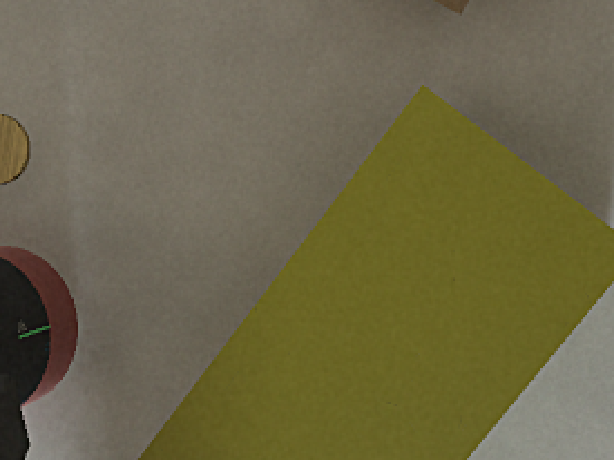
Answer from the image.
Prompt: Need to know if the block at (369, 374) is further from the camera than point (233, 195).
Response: no

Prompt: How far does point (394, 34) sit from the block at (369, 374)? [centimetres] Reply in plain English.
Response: About 9.7 cm, straight-line.

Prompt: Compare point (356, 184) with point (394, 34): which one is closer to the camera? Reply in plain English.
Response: Point (356, 184) is closest.

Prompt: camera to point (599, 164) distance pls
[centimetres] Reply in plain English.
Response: The camera is 21.6 cm from point (599, 164).

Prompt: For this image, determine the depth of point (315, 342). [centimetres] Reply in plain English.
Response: 17.7 cm from the camera.

